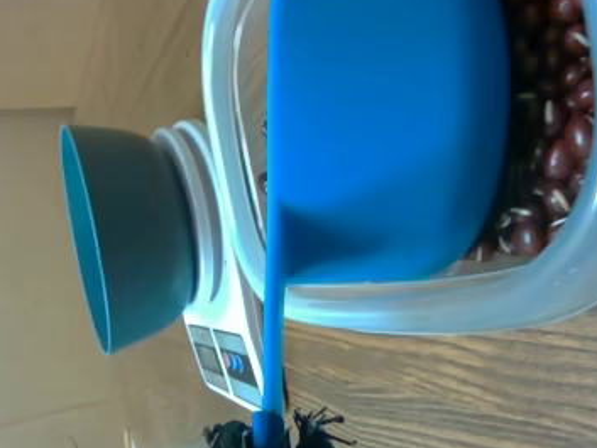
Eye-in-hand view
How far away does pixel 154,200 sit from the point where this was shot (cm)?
Depth: 34.5 cm.
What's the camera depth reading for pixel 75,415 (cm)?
Maybe 112.0 cm.
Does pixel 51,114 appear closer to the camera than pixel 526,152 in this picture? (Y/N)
N
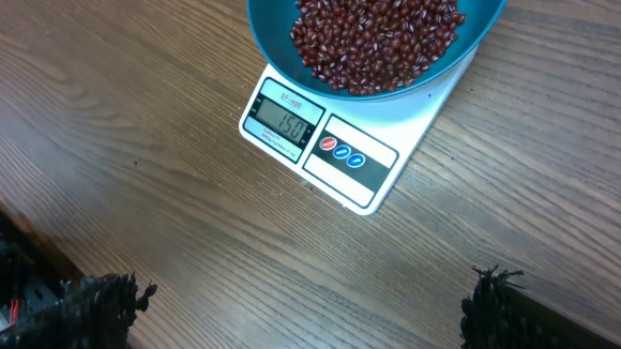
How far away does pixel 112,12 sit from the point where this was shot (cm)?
Depth: 41.7 cm.
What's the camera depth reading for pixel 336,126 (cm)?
Maybe 29.8 cm.
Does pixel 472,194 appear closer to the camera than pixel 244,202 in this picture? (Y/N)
Y
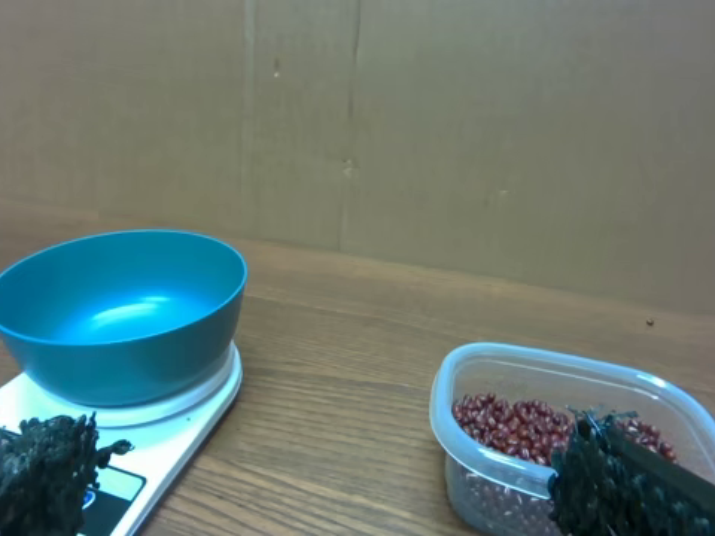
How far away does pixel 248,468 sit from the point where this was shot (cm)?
Depth: 31.8 cm.
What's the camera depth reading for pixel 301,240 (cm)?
Maybe 66.6 cm.
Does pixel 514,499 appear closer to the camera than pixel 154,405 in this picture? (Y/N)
Y
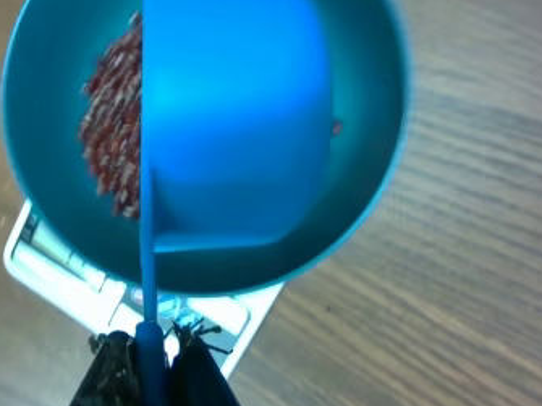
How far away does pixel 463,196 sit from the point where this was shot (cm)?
Depth: 30.4 cm.
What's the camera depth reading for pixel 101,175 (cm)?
Maybe 25.7 cm.
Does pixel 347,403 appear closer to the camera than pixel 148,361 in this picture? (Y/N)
N
